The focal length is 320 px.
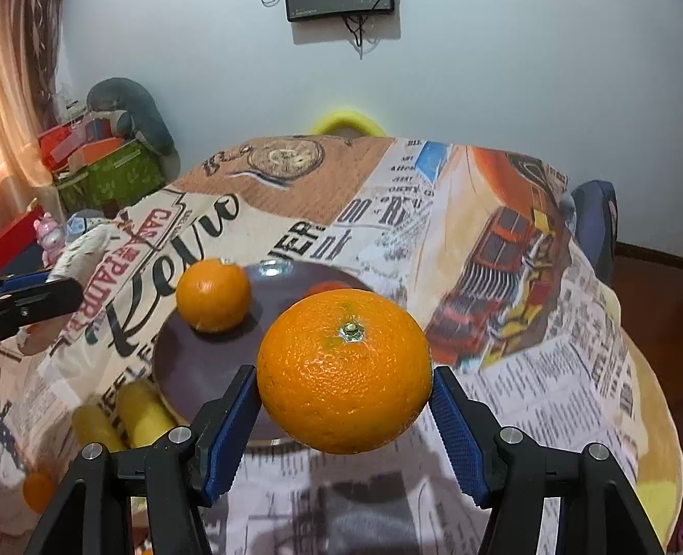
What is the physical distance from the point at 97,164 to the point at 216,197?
114.2cm

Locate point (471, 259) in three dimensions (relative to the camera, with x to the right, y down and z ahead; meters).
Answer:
(0.135, -0.019, 0.314)

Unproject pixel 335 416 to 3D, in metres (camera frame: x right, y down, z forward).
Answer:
(-0.002, 0.040, 0.087)

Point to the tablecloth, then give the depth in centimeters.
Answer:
(533,391), 19.4 centimeters

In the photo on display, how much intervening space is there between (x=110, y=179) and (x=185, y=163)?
419mm

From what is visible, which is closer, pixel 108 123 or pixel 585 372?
pixel 585 372

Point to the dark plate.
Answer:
[208, 365]

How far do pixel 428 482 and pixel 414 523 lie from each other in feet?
0.094

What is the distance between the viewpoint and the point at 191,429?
0.073 metres

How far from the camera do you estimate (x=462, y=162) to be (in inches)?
17.66

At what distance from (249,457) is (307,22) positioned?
1.343 metres

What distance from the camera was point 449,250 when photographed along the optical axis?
0.322 metres

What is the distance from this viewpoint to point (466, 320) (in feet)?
0.834

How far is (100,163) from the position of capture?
1059mm

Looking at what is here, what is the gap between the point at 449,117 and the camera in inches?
42.76

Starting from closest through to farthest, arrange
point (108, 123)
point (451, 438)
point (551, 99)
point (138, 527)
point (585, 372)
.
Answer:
point (451, 438), point (138, 527), point (585, 372), point (551, 99), point (108, 123)

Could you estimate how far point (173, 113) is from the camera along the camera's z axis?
1265 mm

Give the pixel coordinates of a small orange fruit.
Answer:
[37,492]

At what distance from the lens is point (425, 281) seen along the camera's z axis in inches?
11.54
